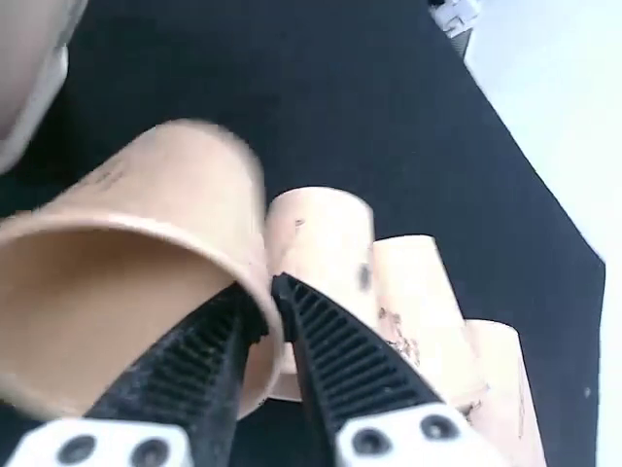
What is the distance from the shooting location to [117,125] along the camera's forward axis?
0.202 m

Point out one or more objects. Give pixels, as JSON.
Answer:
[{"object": "paper cup", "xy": [126, 242]}]

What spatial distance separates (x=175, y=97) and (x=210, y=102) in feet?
0.064

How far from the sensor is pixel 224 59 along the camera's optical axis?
24.9cm

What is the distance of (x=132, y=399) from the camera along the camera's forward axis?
0.088 metres

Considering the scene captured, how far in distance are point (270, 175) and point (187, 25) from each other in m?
0.091

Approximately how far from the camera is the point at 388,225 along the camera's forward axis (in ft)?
0.999

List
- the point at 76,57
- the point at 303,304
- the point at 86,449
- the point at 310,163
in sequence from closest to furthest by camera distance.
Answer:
the point at 86,449 < the point at 303,304 < the point at 76,57 < the point at 310,163

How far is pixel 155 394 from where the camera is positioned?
0.292 feet

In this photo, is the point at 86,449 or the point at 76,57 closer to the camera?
the point at 86,449

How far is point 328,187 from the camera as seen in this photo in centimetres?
27.9

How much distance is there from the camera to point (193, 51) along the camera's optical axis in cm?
23.8

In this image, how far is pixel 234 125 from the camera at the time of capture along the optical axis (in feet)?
0.797

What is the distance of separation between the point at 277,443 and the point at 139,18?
220 millimetres

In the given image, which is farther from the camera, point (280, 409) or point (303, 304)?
point (280, 409)

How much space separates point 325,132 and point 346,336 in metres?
0.199

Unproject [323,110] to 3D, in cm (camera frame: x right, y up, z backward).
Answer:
(1.1, 7.6, -29.0)

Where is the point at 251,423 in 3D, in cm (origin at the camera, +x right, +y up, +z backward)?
(-2.6, -9.3, -20.9)
